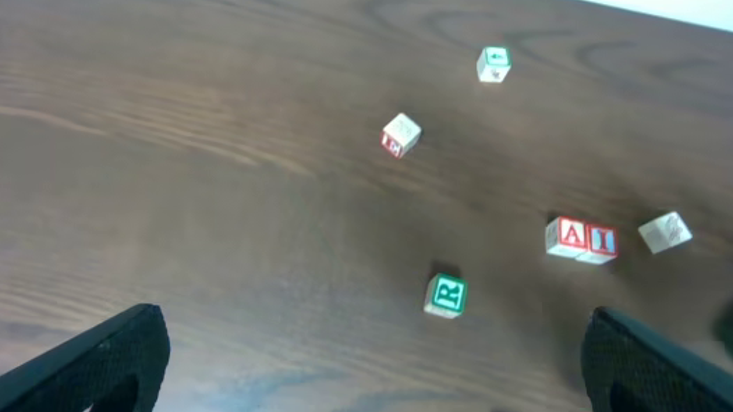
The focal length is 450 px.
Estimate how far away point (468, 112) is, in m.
0.530
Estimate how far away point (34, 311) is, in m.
0.394
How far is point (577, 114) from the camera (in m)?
0.543
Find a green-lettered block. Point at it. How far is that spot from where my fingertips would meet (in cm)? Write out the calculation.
Where the fingertips would meet: pixel (366, 328), depth ≈ 9.5 cm
Green-lettered block: pixel (446, 288), depth ≈ 40.7 cm
Forward = object depth − fingertip depth = 40.7 − 9.5 = 31.2 cm
Right of the fingertips ≈ 6.9 cm
Down from the fingertips ≈ 7.4 cm
Straight-line distance = √(forward² + right² + down²) = √(31.2² + 6.9² + 7.4²) = 32.8 cm
